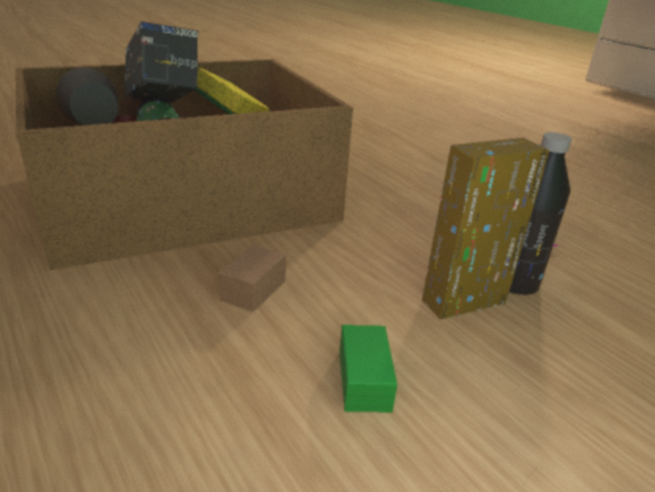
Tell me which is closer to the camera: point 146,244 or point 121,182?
point 121,182

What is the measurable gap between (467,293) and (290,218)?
28.0 cm

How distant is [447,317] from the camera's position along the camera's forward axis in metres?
0.624

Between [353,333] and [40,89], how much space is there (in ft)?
2.059

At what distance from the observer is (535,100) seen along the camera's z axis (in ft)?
4.966

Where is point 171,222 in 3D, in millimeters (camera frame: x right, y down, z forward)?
(-199, -30, 700)

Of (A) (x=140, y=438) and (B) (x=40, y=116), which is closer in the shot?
(A) (x=140, y=438)

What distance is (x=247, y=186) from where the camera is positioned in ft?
2.371

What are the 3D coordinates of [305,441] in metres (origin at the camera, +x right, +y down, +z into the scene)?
(-0.019, 0.166, 0.461)

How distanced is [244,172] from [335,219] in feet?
0.546

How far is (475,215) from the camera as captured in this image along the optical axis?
0.562 meters

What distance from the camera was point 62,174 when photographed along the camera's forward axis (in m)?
0.615

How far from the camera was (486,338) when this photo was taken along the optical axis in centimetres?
59.7

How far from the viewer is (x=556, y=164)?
1.989 ft

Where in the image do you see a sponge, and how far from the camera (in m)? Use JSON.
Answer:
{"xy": [227, 95], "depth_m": 0.799}

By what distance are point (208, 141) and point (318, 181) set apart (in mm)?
167

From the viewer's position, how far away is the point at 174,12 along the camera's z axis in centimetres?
248.7

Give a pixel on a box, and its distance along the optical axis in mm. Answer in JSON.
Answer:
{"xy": [161, 62], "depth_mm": 700}

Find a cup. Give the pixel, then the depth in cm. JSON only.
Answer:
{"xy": [87, 96], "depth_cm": 72.9}

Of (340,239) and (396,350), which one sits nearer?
(396,350)
